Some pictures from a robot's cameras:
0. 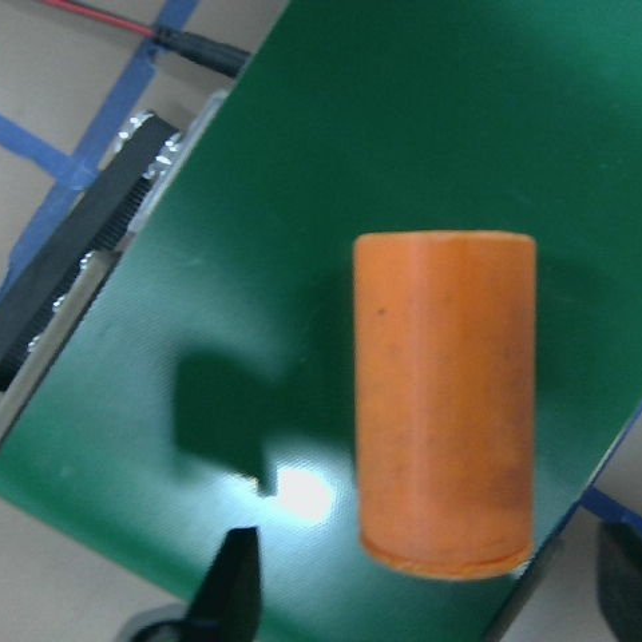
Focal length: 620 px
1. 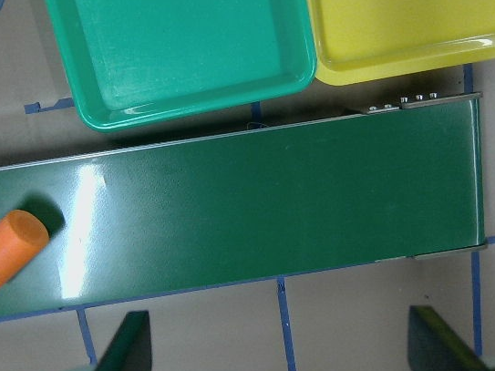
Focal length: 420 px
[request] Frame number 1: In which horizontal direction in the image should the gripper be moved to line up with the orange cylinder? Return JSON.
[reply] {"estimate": "left"}
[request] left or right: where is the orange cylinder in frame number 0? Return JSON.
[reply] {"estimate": "right"}
